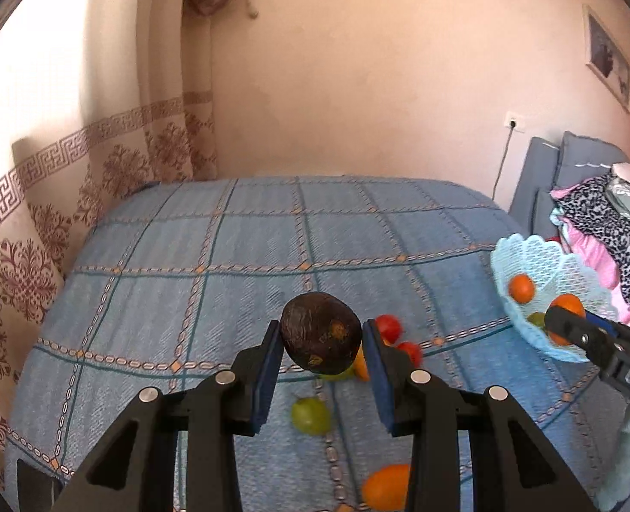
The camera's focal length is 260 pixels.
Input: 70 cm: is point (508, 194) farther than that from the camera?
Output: yes
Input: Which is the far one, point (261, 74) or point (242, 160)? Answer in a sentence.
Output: That's point (242, 160).
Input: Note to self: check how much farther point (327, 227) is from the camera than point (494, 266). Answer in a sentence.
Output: I'd say 13.3 cm.
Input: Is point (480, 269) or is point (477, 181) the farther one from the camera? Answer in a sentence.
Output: Point (477, 181) is further away.
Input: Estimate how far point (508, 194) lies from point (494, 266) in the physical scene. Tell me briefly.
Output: Approximately 149.8 cm.
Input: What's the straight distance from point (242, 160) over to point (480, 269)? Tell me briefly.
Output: Best guess: 106.4 cm.
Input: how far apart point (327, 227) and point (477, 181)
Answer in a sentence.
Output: It comes to 129.1 cm.
